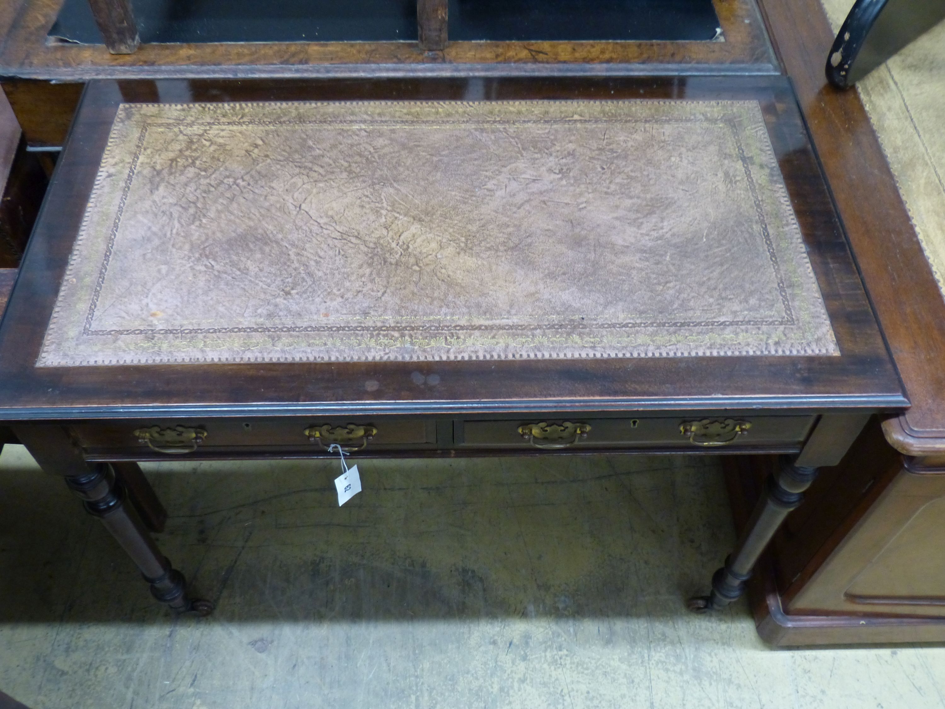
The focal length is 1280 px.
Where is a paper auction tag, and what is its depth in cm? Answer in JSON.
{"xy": [346, 477], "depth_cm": 161.1}
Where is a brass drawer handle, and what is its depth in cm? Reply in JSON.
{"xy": [171, 439], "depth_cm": 155.5}
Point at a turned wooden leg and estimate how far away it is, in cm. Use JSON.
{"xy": [110, 510], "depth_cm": 169.6}
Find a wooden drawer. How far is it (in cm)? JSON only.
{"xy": [249, 434], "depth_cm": 157.2}
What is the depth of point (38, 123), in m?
1.859
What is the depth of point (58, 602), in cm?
200.7
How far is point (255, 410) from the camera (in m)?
1.478
